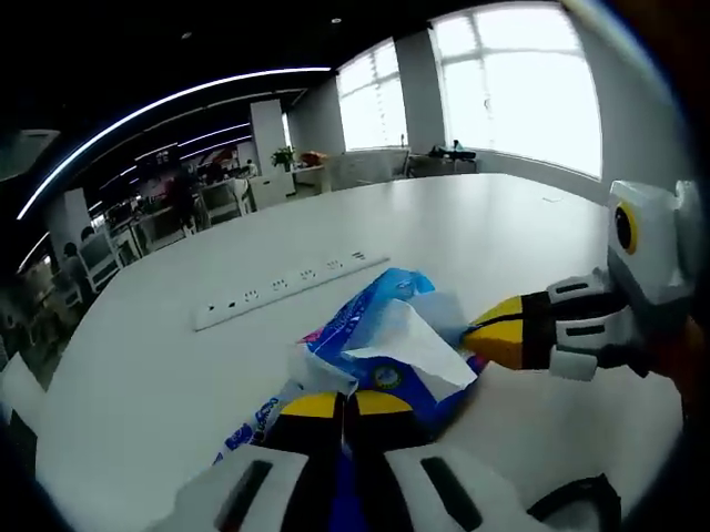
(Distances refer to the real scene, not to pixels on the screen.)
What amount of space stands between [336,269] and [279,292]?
99 mm

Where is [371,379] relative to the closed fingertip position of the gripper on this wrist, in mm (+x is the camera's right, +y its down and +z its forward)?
(11, -4, -22)

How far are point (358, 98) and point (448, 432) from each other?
398.6 cm

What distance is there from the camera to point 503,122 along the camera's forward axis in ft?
4.692

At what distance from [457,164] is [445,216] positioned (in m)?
1.793

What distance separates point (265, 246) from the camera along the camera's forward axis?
20.11 inches

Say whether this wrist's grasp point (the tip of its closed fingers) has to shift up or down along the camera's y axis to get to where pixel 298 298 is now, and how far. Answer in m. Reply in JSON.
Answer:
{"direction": "up", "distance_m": 0.026}

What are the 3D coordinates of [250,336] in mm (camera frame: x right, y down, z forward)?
(-121, 65, 250)

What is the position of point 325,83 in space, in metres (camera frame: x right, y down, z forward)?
(-0.532, -3.766, 3.286)

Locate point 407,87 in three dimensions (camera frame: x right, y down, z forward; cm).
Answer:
(66.0, -235.3, 206.9)

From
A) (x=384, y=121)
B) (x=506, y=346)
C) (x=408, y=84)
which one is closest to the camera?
(x=506, y=346)

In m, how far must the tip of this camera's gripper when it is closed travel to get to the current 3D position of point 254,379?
0.124

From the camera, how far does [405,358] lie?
9.9cm

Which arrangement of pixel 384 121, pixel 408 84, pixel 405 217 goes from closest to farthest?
pixel 405 217 → pixel 408 84 → pixel 384 121

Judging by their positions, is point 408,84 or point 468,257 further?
point 408,84

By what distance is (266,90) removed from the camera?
340.1 centimetres

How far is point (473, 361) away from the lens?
0.461ft

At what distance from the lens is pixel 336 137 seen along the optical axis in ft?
12.064

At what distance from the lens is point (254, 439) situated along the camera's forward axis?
131mm

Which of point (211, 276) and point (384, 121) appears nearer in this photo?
point (211, 276)

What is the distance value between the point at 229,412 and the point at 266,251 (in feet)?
1.241

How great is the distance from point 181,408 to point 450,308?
0.256 meters

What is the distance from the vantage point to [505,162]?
1.581 meters

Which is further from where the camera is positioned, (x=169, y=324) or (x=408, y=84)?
(x=408, y=84)

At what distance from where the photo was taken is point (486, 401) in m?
0.150

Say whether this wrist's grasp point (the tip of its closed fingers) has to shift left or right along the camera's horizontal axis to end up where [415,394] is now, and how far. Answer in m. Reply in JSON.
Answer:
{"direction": "right", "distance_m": 0.033}

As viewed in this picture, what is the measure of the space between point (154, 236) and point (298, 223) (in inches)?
93.33
